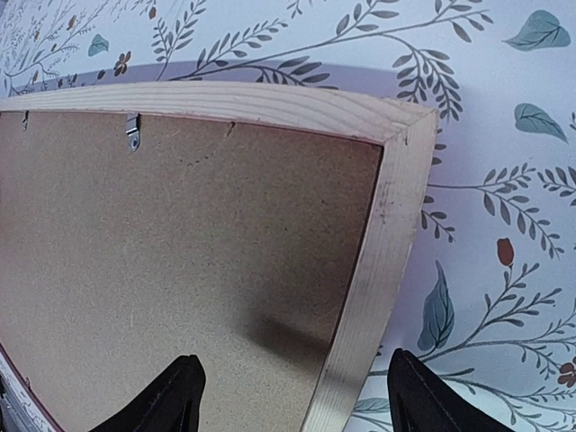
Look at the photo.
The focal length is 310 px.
The metal clip at [132, 121] is positioned to the gripper's left.
Measured along the approach axis, the fingertips are short of the metal clip at [132, 121] by 0.08 m.
Per the wrist feed, pointing the jaws at the metal clip at [132, 121] needs a move up.
